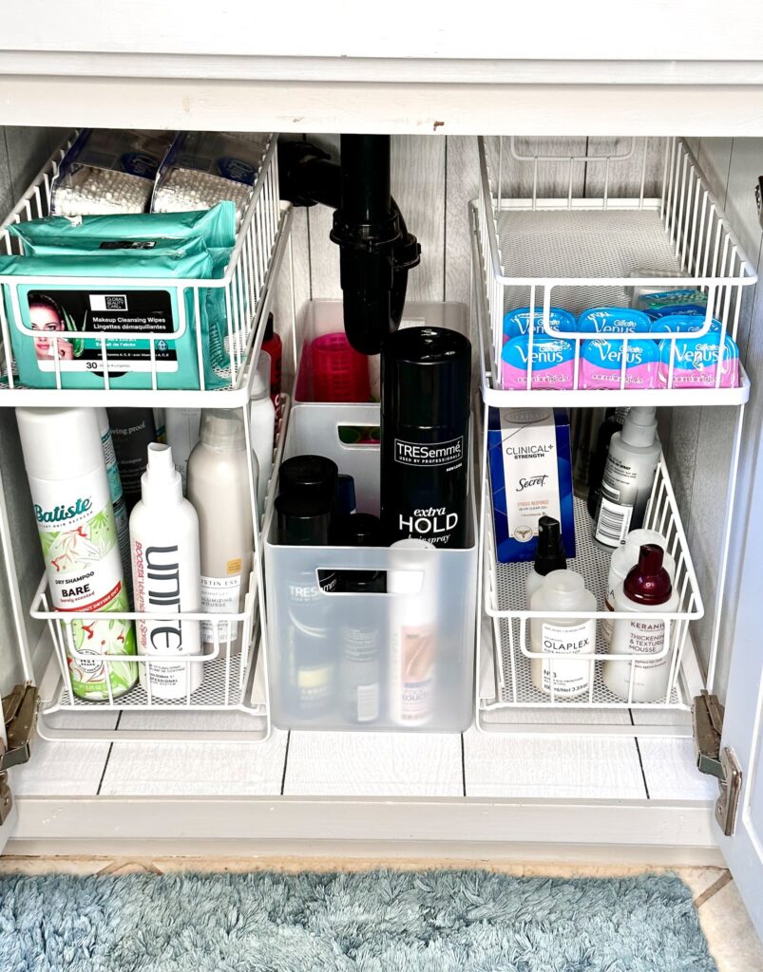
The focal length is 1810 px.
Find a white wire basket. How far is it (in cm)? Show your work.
Position in the image: (218, 660)
Edges: (46, 736), (262, 584)
Span in pixels = sqrt((262 - 46)^2 + (736 - 584)^2) = 264 px
Real span ≈ 25.0 cm
Distance from the camera = focal length * real span / span in pixels = 1810 * 25.0 / 264 = 171.4 cm
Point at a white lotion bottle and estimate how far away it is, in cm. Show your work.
Position in the image: (166, 578)
Edges: (157, 442), (172, 697)
Span in pixels = sqrt((172 - 157)^2 + (697 - 442)^2) = 255 px
Real span ≈ 23.2 cm
Distance from the camera = focal length * real span / span in pixels = 1810 * 23.2 / 255 = 164.7 cm
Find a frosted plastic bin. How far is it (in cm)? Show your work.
Position in the image: (367, 629)
Edges: (320, 404), (393, 728)
Span in pixels = sqrt((393 - 320)^2 + (728 - 404)^2) = 332 px
Real span ≈ 30.6 cm
Distance from the camera = focal length * real span / span in pixels = 1810 * 30.6 / 332 = 166.8 cm
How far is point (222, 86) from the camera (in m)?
1.408
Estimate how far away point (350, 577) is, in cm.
167.6
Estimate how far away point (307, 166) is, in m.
1.826
